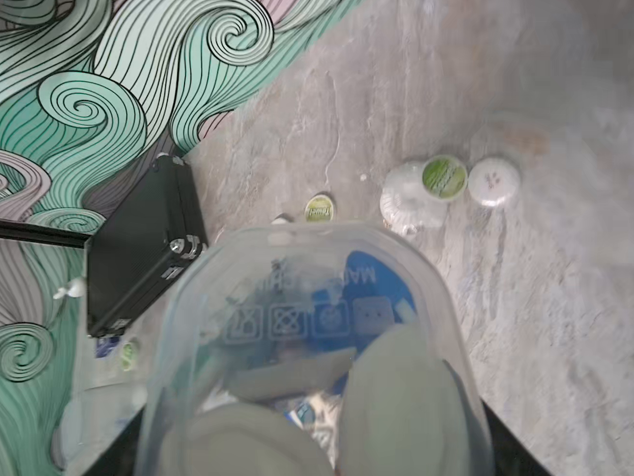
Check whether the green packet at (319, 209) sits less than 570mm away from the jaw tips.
yes
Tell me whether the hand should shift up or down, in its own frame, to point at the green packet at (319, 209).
down
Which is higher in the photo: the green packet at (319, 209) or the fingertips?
the green packet at (319, 209)
